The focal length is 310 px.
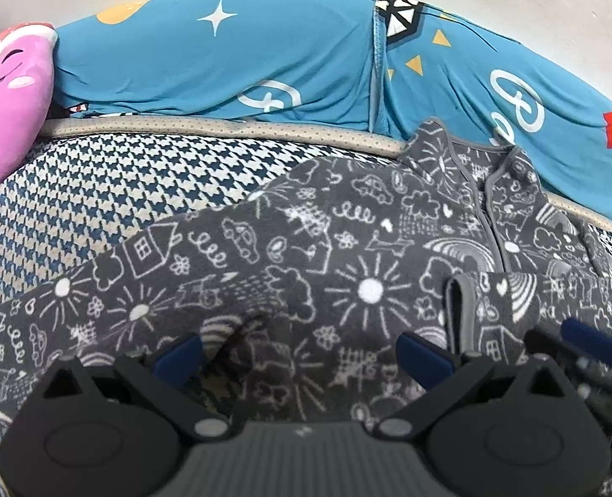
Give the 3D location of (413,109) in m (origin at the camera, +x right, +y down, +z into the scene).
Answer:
(0.116, -0.151, 0.299)

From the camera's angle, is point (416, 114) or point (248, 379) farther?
point (416, 114)

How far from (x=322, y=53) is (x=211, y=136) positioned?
0.515ft

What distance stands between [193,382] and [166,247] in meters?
0.097

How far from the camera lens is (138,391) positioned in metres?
0.067

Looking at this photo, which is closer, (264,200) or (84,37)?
(264,200)

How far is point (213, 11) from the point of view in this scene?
279 millimetres

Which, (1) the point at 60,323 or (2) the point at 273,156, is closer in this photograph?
(1) the point at 60,323

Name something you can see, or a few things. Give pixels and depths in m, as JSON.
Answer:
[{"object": "grey doodle-printed fleece garment", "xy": [338, 242], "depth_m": 0.212}]

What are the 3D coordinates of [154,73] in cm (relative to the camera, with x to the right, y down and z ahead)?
(-19.6, -23.1, 32.5)

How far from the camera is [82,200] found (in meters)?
0.256

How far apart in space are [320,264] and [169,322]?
3.96 inches

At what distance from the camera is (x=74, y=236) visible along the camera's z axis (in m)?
0.231

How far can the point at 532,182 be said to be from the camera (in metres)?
0.246

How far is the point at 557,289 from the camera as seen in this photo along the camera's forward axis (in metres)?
0.194

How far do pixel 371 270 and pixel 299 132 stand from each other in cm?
19.4

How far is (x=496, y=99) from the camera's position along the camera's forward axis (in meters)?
0.270

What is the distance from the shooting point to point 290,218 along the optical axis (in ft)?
0.688
